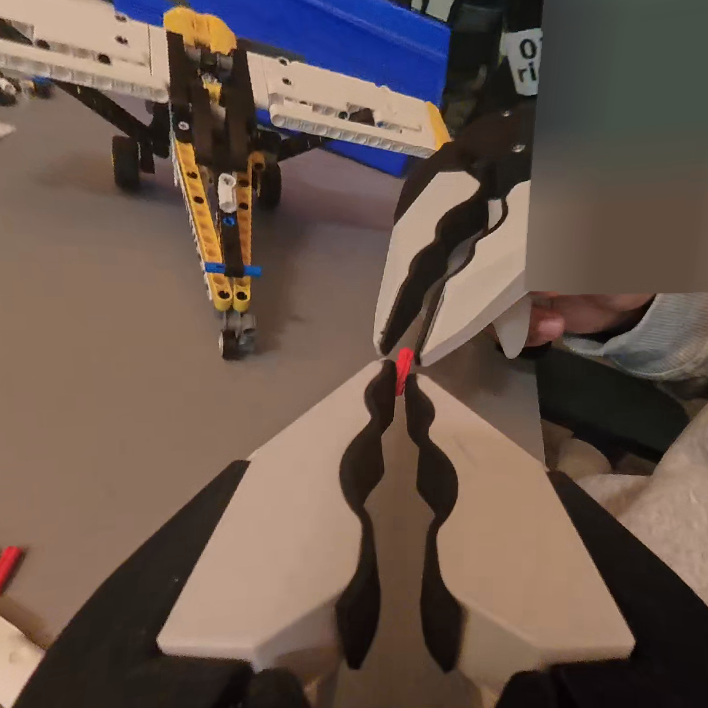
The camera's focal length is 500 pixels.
- the grey table at pixel (11, 341) depth from viewpoint: 9.5 inches
- depth reading for the spot at (582, 529): 2.9 inches
- spatial distance the lego model at pixel (209, 136) to the spot at (691, 614): 10.6 inches
- nearest to cam (the spot at (11, 111)|the lego model at pixel (209, 136)): The lego model at pixel (209, 136)
- depth to the spot at (698, 508): 7.5 inches
- range to the spot at (133, 286): 11.4 inches
